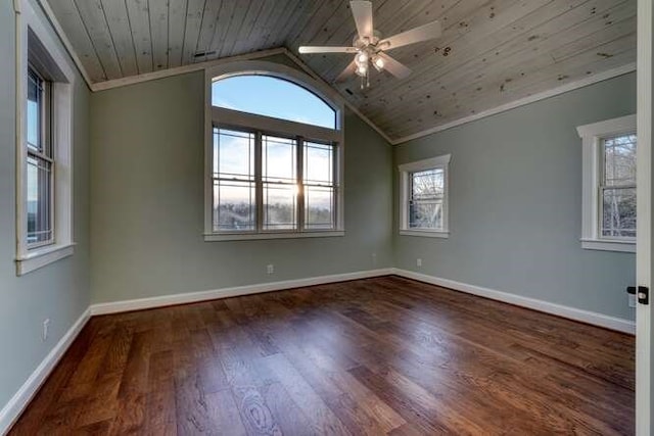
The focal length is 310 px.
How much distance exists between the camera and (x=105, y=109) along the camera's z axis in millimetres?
3541

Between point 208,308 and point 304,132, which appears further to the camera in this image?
point 304,132

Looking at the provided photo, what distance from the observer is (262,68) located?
4.50 meters

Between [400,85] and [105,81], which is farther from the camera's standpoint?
[400,85]

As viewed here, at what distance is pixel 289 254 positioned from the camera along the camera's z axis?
4754mm

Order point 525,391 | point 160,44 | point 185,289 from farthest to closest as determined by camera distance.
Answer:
point 185,289 > point 160,44 > point 525,391

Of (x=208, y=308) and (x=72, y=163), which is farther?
(x=208, y=308)

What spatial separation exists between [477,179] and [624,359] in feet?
8.44

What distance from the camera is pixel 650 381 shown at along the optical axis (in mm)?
1100

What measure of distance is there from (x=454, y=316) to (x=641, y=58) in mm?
2952

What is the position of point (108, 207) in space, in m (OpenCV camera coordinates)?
(-2.52, -0.12, 3.55)

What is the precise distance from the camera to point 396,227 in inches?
225

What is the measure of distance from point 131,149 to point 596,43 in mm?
4962

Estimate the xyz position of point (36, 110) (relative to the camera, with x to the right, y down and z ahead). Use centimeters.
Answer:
(-233, -86, 246)

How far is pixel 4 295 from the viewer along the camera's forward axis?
5.36 ft

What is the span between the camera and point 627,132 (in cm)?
301

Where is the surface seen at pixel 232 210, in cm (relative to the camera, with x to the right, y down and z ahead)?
(-134, -10, 436)

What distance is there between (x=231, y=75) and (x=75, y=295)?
10.7 feet

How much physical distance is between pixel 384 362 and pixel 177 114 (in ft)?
12.2

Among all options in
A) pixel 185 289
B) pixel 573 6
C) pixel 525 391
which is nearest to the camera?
pixel 525 391

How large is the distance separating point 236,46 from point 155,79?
42.4 inches

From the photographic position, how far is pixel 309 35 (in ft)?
13.2

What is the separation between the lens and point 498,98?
154 inches
